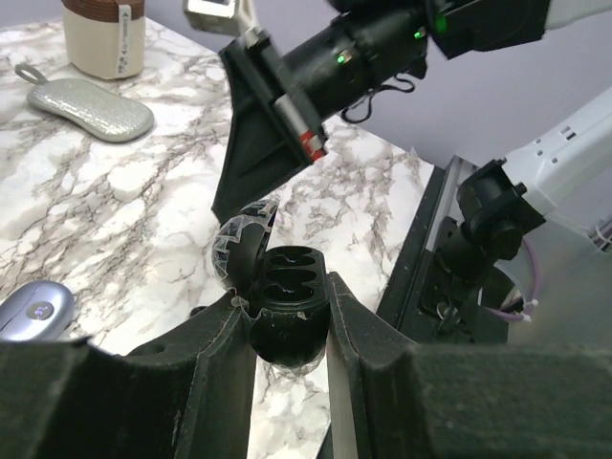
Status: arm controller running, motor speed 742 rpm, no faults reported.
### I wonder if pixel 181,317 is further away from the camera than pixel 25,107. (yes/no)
No

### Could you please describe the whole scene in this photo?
A dark gripper reaches in from the bottom of the view over a white surface with grey and brown marble veining, with a glossy black object at its tips. Another robot arm with a black gripper extends in from the upper right, and part of a white and black robot is visible on the right. A tan container with a brown top, a flat grey item with a loop and a small rounded grey object sit on the left side of the surface.

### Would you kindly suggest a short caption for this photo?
Robot grippers over a marble-patterned tabletop

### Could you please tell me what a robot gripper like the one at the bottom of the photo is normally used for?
It is normally used for grasping, holding and moving objects.

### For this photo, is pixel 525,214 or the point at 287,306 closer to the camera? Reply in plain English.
The point at 287,306.

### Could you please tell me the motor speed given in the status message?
742 rpm

